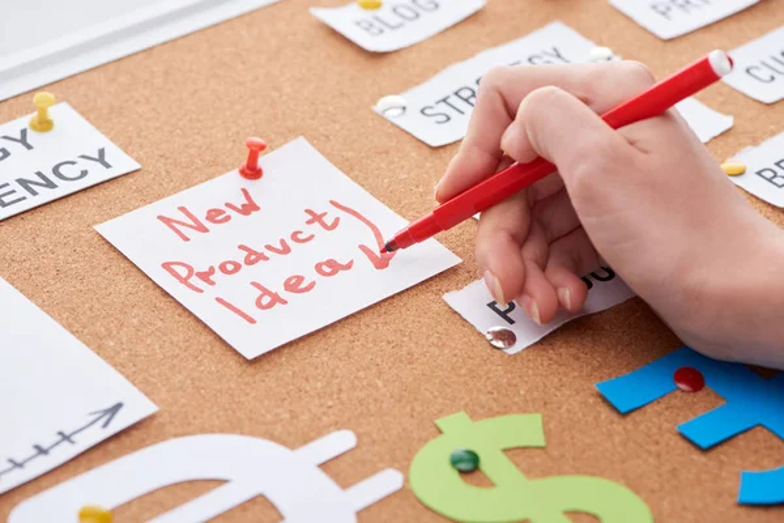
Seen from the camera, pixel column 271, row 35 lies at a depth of 739 millimetres.
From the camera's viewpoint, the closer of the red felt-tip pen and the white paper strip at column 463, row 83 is the red felt-tip pen.
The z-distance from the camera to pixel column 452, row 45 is 740 millimetres.
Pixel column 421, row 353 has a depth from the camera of 579 millimetres.
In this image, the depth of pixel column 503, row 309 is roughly 597 millimetres.
